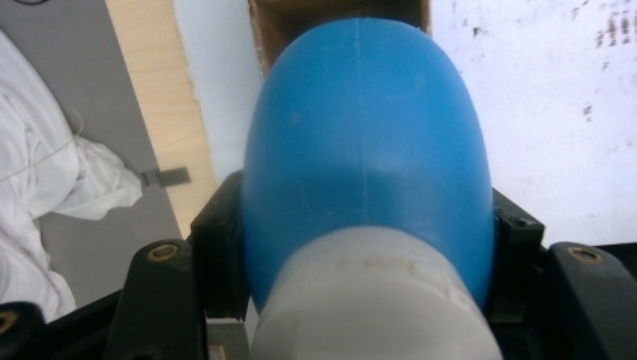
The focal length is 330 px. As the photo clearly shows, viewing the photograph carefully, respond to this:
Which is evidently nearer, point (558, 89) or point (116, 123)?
point (558, 89)

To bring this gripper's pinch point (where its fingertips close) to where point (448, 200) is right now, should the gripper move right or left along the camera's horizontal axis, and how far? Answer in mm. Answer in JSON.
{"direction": "right", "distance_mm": 19}

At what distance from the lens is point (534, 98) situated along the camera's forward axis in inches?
13.19

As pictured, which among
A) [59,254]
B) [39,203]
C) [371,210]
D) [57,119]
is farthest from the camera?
[59,254]

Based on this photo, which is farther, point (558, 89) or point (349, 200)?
point (558, 89)

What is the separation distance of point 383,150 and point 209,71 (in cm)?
34.1

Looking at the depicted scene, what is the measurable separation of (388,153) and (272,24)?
0.614 feet

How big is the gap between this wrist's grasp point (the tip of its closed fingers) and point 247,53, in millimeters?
290

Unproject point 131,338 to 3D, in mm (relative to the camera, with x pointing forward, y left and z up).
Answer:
(51, 29, -25)

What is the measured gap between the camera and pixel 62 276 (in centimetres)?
127.5

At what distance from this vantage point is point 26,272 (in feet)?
3.973

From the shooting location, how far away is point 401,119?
0.235 feet

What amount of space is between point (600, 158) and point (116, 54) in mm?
1155

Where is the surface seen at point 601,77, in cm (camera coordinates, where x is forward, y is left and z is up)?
(32.3, -28.2, 10.3)

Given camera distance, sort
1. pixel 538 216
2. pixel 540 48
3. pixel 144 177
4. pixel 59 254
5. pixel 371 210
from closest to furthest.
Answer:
1. pixel 371 210
2. pixel 540 48
3. pixel 538 216
4. pixel 144 177
5. pixel 59 254

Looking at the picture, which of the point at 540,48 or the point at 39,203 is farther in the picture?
the point at 39,203

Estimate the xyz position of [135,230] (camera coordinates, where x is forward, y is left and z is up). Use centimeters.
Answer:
(117.5, 66.2, -18.1)

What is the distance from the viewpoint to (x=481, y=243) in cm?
7.5

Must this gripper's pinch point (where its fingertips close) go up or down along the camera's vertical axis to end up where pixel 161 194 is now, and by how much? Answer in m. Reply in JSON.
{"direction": "down", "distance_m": 0.040}

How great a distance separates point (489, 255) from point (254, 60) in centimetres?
33.0

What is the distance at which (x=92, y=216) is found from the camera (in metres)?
1.158

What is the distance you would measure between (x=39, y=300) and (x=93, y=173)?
62.0cm

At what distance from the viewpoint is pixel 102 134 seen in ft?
3.470

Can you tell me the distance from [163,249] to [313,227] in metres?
0.034

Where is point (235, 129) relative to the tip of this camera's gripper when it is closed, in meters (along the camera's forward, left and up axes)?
(0.268, 0.107, 0.067)

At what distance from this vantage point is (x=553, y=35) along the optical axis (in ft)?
1.032

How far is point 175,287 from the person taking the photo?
0.200 ft
